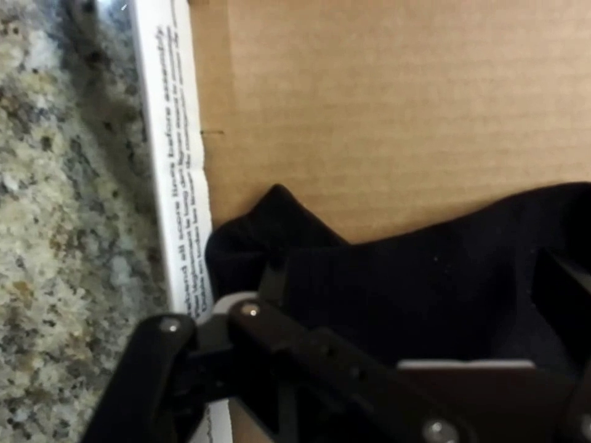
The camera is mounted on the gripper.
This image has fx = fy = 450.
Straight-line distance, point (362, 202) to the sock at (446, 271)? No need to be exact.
0.04 metres
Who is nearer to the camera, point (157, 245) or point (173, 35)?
point (173, 35)
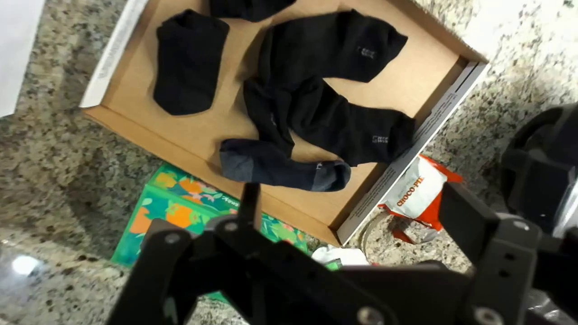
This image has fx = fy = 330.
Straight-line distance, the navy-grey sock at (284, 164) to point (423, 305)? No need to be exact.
0.39 metres
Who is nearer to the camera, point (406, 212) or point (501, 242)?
point (501, 242)
